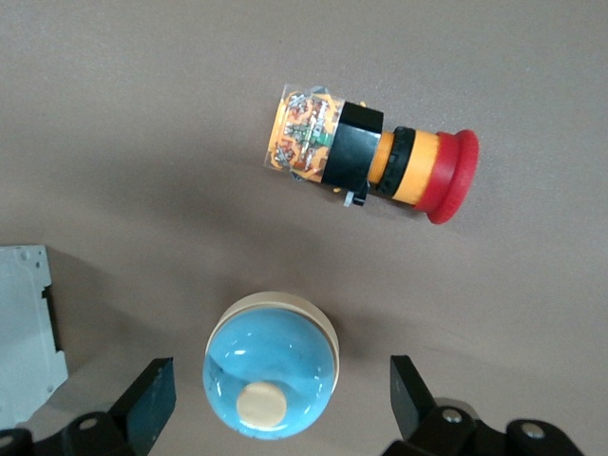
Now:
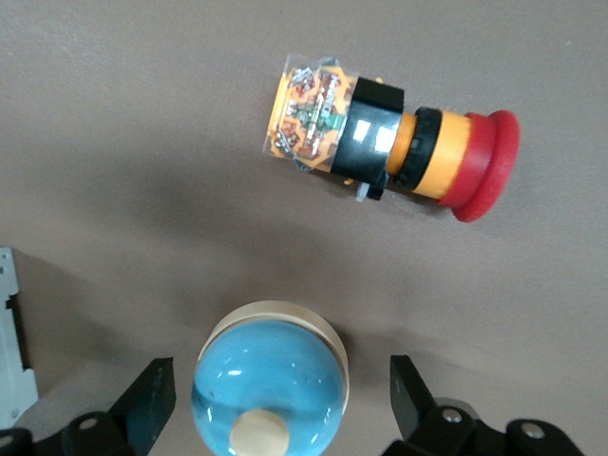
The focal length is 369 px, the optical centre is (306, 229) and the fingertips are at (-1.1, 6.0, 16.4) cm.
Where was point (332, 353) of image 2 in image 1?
[324, 336]
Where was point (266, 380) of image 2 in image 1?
[267, 358]
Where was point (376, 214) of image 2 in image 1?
[363, 216]
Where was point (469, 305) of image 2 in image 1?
[444, 295]
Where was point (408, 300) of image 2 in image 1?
[390, 291]
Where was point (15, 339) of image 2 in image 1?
[49, 325]
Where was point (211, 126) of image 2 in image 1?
[219, 140]
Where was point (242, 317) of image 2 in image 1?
[246, 306]
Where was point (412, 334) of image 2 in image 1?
[395, 320]
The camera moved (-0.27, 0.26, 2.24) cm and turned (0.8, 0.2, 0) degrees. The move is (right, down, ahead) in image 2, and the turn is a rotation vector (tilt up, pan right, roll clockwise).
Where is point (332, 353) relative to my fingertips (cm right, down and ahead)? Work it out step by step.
In image 1: (324, 336)
Lens distortion: small, but the parallax is too slight for a reliable depth
Depth by eye ~ 14.4 cm
Right of the camera = (x - centre x) * depth / focal length = (332 - 306) * 14.4 / 369 = 1.0 cm
Down from the camera = (y - centre y) * depth / focal length = (353 - 229) * 14.4 / 369 = 4.8 cm
Offset = (right, down, depth) - fingertips = (1.0, 4.8, 14.4) - (-1.1, 6.0, 16.4) = (2.1, -1.2, -2.0) cm
Between the fingers? maybe
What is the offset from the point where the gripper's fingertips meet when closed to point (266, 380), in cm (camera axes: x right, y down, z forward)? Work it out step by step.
In image 1: (267, 358)
Lens distortion: small
Corrected for the turn = (267, 358) rotated by (-0.8, -0.2, 0) degrees = (265, 364)
Shift in y = 364 - 380 = -16 px
Pixels from centre = 364 - 229 = 135 px
Depth = (focal length * move down - pixels from centre * move ahead) / shift = (369 * 0.26 - 135 * 2.24) / (-16) = (95.94 - 302.4) / (-16) = -206.46 / (-16) = 12.9 cm
Right of the camera = (x - centre x) * depth / focal length = (266 - 306) * 12.9 / 369 = -1.4 cm
Down from the camera = (y - centre y) * depth / focal length = (380 - 229) * 12.9 / 369 = 5.3 cm
Offset = (right, down, depth) - fingertips = (-1.4, 5.3, 12.9) - (-1.1, 6.0, 16.4) = (-0.3, -0.7, -3.5) cm
Between the fingers? maybe
